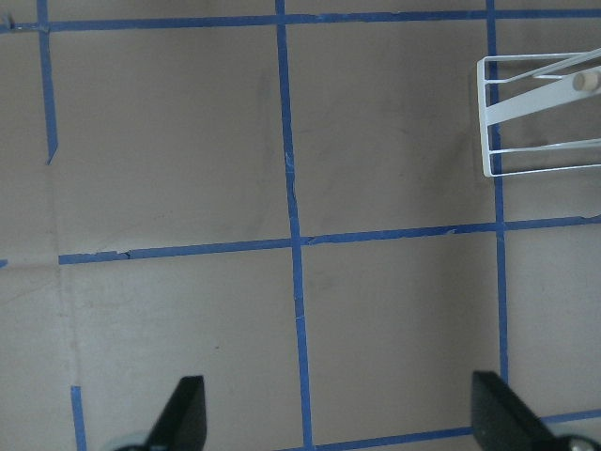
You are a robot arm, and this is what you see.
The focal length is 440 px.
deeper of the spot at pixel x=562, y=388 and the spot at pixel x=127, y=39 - The spot at pixel x=562, y=388
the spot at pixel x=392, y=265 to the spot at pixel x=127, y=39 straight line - 14.7 in
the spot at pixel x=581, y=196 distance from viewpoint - 20.3 in
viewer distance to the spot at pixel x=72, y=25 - 17.6 in
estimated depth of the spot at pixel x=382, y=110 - 19.1 in
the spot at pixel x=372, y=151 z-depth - 19.1 in
